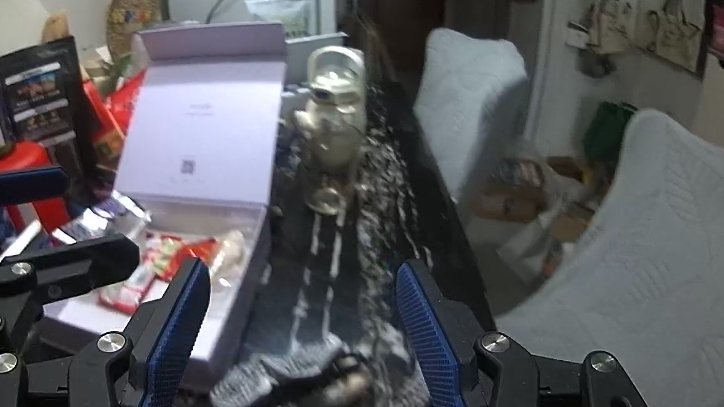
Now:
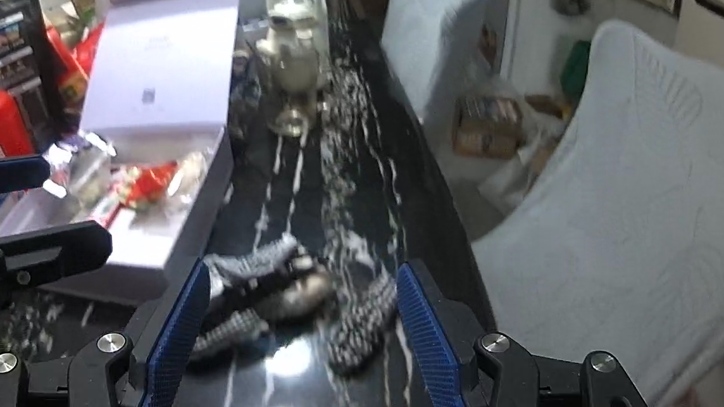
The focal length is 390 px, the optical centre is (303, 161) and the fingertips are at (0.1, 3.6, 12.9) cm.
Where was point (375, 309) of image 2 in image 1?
out of view
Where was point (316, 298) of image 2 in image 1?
[356, 394]
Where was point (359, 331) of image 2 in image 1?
out of view
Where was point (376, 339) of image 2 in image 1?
out of view
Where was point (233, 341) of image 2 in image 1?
out of view
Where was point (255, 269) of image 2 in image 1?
[302, 370]
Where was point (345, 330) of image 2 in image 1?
out of view
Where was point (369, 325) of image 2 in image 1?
out of view
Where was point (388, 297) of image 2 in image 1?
[421, 393]
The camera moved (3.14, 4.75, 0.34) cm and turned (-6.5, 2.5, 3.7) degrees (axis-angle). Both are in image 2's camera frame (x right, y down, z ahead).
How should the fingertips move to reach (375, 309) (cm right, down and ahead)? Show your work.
In image 1: out of view, so can't triangulate
Depth ~ 27.8 cm
Right of the camera ~ 5.5 cm
Down from the camera ~ 11.3 cm
Offset = (right, down, depth) - fingertips = (5.5, 11.3, 27.8) - (0.1, 3.6, 12.9) = (5.4, 7.7, 14.9) cm
Between the fingers? no
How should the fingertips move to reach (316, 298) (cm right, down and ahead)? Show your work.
In image 1: (356, 394)
Lens distortion: too large to triangulate
Depth ~ 29.2 cm
Right of the camera ~ 1.0 cm
Down from the camera ~ 10.7 cm
Offset = (right, down, depth) - fingertips = (1.0, 10.7, 29.2) - (0.1, 3.6, 12.9) = (0.9, 7.1, 16.3) cm
Between the fingers? no
